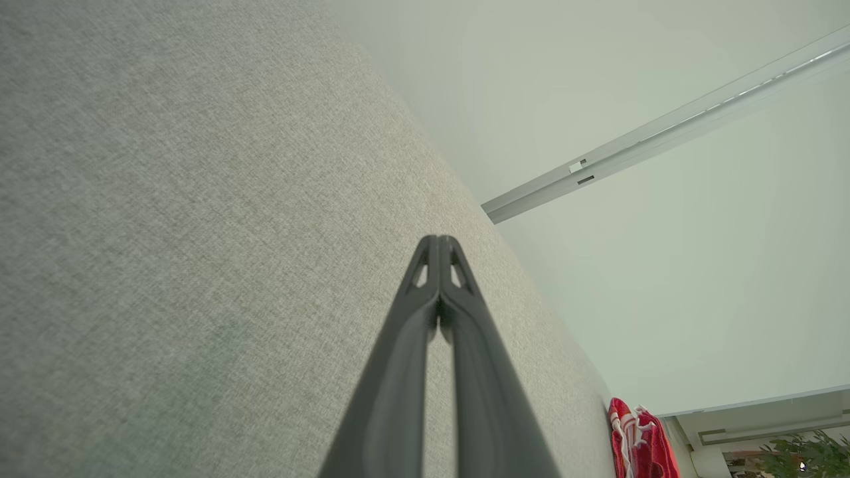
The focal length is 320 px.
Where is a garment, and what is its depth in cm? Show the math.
Pixel: (641, 444)
Opposite edges: (612, 442), (665, 435)
Apparent size = √((665 - 612)² + (442 - 435)²) = 53 px
Real size ≈ 7.5 cm
Depth = focal length · real size / apparent size = 320 · 7.5 / 53 = 45.3 cm
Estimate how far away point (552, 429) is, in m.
0.334
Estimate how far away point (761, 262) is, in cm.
73.1
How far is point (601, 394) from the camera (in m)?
0.558
